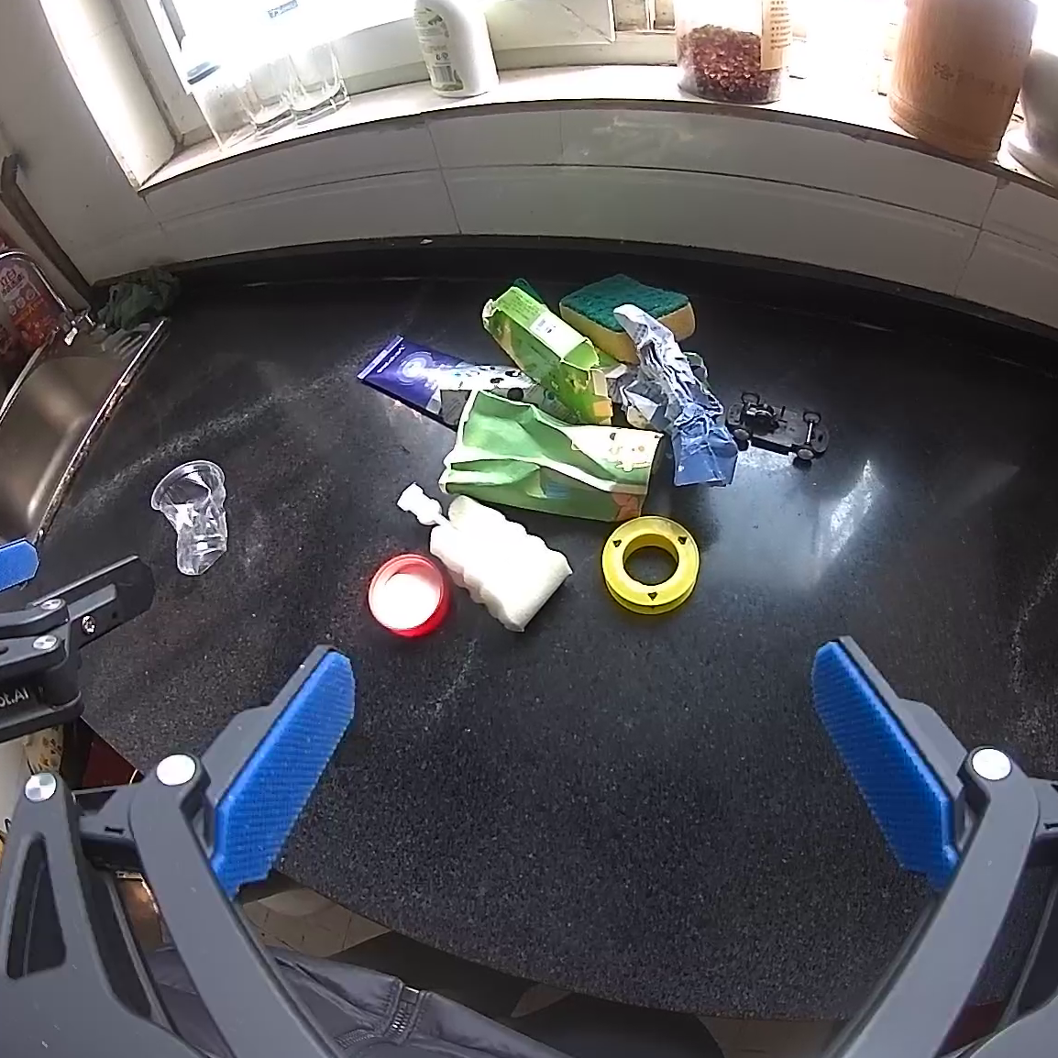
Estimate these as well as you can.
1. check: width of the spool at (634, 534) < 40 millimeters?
no
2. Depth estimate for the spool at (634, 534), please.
333 millimeters
